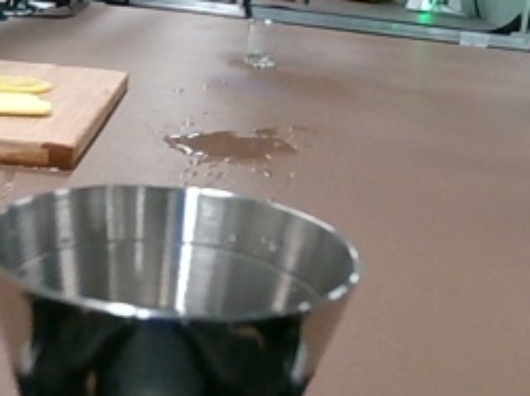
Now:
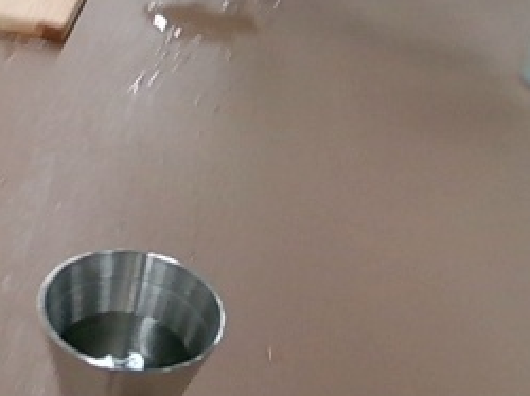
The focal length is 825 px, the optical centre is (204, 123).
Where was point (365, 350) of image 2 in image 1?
out of view
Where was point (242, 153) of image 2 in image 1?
hidden
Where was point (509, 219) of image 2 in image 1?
out of view
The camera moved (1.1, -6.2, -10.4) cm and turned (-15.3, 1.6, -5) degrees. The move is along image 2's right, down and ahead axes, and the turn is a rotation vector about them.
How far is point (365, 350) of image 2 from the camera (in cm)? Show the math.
Match in image 1: out of view, so can't triangulate
Estimated depth ≈ 38.8 cm
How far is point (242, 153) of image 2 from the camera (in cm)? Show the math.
Match in image 1: hidden, so can't triangulate
Estimated depth ≈ 53.4 cm
